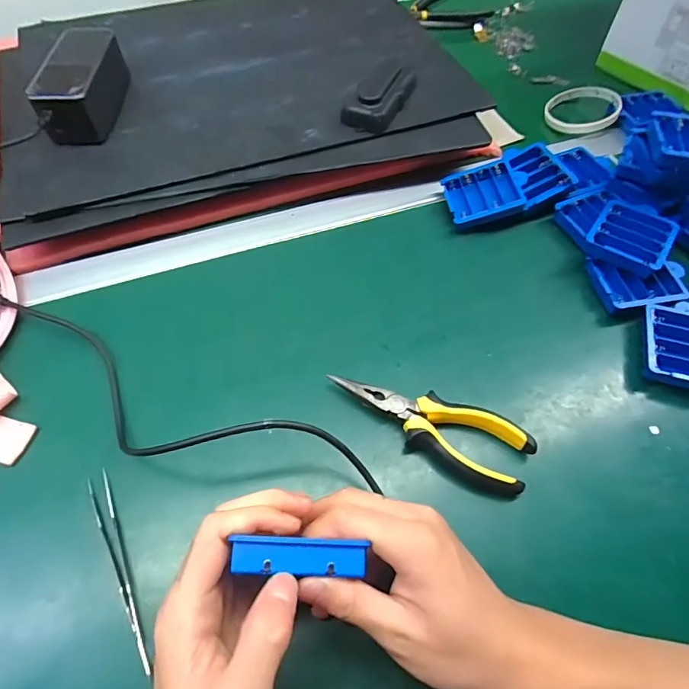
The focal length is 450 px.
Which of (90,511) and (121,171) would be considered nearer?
(90,511)

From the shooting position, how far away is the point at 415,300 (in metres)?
0.409

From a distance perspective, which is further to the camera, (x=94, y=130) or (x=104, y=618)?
(x=94, y=130)

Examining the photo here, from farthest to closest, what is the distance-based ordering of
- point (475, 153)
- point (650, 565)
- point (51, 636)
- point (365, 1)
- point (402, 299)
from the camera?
point (365, 1) > point (475, 153) > point (402, 299) > point (650, 565) > point (51, 636)

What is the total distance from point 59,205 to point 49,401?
18.1 cm

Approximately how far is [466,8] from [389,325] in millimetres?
578

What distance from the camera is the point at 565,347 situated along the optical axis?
1.271 ft

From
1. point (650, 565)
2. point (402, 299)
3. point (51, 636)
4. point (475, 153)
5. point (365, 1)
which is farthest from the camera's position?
point (365, 1)

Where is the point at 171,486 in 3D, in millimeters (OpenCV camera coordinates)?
(-123, 102, 323)

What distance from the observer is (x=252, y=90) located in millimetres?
510

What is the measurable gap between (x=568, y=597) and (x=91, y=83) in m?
0.569

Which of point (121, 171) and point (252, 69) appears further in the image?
point (252, 69)

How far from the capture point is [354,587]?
0.219 meters

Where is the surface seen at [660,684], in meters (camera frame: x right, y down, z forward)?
(0.152, 0.164, 0.218)

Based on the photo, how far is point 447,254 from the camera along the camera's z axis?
0.449m

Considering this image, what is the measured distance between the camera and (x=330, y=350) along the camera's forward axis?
383 millimetres

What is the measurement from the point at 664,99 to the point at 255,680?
0.694 metres

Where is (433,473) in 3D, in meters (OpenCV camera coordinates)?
(0.065, 0.094, 0.328)

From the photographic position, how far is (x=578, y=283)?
42.2cm

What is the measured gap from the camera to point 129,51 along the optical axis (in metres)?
0.540

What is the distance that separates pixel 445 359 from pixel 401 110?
0.278m

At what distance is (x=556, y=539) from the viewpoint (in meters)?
0.309

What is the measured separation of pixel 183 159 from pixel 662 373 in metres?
0.464
